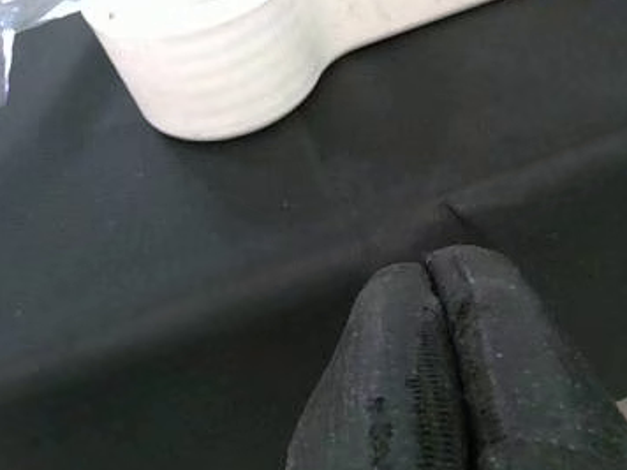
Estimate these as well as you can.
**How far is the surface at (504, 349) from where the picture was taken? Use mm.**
65

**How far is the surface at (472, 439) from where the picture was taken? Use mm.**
59

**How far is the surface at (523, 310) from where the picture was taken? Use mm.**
70

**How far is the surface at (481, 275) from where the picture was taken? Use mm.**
78

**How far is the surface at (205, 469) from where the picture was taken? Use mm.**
116

